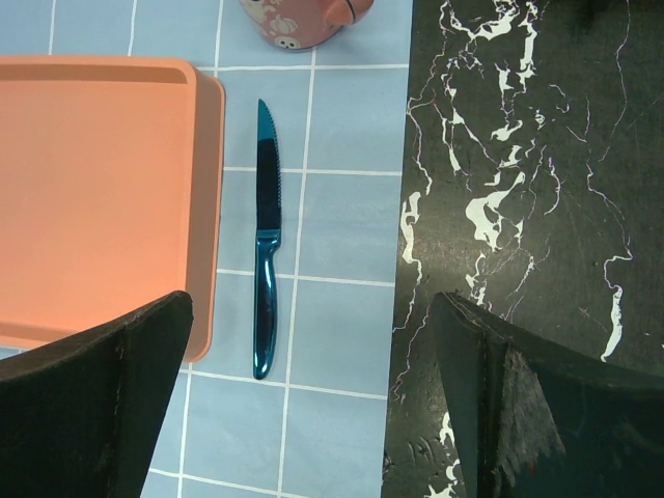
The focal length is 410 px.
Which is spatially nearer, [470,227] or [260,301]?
[470,227]

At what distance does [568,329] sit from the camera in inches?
10.89

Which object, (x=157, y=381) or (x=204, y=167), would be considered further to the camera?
(x=204, y=167)

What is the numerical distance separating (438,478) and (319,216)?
208 millimetres

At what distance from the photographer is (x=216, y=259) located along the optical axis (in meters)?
0.324

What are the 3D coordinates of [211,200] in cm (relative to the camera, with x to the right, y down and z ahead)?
(-9.4, -4.0, 31.6)

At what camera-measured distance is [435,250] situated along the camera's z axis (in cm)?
29.5

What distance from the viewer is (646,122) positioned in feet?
0.897

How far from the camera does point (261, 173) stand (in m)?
0.318

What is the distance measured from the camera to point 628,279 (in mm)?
271

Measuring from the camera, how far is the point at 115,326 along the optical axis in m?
0.104

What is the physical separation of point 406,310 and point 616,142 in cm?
18.5

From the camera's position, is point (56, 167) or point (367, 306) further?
point (56, 167)

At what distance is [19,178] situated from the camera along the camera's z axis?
0.344 meters

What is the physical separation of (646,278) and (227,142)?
318 mm

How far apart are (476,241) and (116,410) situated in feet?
0.828

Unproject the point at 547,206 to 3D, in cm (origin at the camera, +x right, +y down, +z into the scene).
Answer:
(14.9, -3.2, 28.3)

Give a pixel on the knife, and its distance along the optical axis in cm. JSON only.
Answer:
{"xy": [268, 260], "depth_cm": 31.4}
